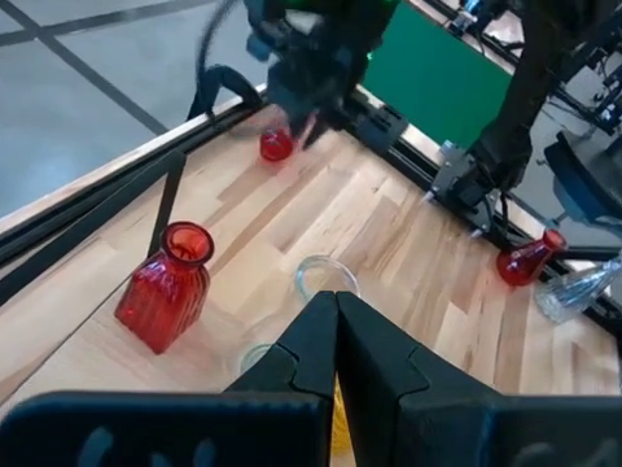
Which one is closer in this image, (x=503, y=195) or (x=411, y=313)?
(x=411, y=313)

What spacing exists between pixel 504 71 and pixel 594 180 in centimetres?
91.8

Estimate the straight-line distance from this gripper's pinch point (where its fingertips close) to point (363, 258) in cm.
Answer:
47.8

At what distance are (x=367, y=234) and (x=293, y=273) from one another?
6.15 inches

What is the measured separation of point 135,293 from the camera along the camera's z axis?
31.2 cm

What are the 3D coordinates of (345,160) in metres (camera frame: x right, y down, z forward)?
(0.057, -0.123, 0.710)

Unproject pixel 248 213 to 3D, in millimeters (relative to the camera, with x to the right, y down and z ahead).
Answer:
(-81, -26, 539)

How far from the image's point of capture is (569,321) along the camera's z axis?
71.7cm

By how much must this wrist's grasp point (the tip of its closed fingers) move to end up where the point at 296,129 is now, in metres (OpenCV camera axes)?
(-0.025, -0.138, 0.368)

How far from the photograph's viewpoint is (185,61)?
7.142 feet

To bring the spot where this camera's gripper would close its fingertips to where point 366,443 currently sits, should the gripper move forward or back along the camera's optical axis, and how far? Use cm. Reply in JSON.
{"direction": "back", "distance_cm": 3.4}

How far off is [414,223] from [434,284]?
115 millimetres

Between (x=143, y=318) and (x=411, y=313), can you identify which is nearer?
(x=143, y=318)

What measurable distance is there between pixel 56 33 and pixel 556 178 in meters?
2.537

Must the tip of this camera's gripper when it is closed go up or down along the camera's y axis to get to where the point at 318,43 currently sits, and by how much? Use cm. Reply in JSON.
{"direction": "up", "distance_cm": 19.3}

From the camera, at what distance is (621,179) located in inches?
85.15

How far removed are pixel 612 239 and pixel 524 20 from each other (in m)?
2.117

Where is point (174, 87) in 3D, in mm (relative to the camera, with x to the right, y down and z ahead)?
(-657, -699, 1998)

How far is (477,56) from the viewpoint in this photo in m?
1.498

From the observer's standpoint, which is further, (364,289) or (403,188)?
(403,188)

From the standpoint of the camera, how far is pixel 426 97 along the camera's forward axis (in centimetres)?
164.9

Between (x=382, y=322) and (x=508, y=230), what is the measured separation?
2.601 ft

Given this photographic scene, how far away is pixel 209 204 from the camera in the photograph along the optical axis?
519 mm

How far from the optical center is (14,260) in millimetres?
372

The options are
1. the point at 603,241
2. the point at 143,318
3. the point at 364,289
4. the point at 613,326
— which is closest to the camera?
the point at 143,318

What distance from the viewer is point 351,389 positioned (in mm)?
83

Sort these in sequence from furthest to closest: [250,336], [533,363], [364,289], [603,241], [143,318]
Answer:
[603,241] → [533,363] → [364,289] → [250,336] → [143,318]
